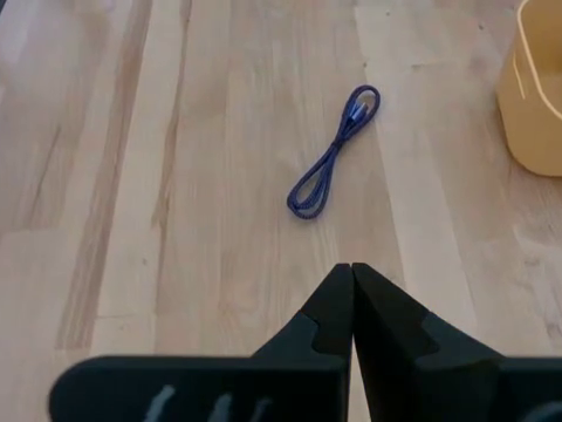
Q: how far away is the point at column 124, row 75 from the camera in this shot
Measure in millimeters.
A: approx. 410 mm
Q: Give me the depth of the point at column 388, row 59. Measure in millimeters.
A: approx. 384 mm
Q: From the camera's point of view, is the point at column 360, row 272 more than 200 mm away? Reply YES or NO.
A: NO
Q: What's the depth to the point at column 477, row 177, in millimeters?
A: approx. 310 mm
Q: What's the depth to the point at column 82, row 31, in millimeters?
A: approx. 452 mm
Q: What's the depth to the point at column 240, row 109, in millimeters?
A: approx. 372 mm
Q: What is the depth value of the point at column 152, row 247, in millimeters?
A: approx. 313 mm
